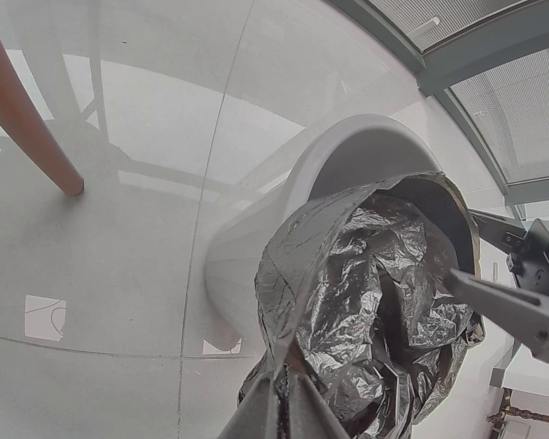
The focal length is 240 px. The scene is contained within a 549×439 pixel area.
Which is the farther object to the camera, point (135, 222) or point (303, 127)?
point (303, 127)

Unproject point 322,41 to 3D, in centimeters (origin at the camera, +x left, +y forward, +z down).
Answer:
(-11.7, 52.3, -45.2)

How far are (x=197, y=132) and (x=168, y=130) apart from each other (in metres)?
0.042

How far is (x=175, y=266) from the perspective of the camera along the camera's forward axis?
293 millimetres

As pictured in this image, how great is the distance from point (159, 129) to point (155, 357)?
306 millimetres

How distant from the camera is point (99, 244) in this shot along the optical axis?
0.249 meters

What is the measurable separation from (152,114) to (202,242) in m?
0.193

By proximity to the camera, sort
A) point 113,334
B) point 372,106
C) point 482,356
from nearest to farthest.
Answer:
point 113,334 → point 372,106 → point 482,356

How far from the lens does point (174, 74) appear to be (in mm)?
314

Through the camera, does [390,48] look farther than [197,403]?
Yes

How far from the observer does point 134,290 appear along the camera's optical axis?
262 mm

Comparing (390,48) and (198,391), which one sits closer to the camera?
(198,391)

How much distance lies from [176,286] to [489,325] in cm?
166.2

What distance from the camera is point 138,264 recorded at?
0.270 metres

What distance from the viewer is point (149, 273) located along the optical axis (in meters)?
0.274

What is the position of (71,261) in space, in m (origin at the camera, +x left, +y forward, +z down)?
(0.246, 0.228, 0.043)

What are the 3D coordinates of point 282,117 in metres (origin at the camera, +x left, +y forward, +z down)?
(-0.014, 0.414, -0.184)

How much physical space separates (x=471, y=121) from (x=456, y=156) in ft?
1.289

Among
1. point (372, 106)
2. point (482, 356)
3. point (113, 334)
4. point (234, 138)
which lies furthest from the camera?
point (482, 356)

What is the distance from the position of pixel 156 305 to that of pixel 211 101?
304 millimetres

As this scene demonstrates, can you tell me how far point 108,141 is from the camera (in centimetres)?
26.8

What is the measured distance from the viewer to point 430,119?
0.776 metres

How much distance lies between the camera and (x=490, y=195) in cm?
121.1
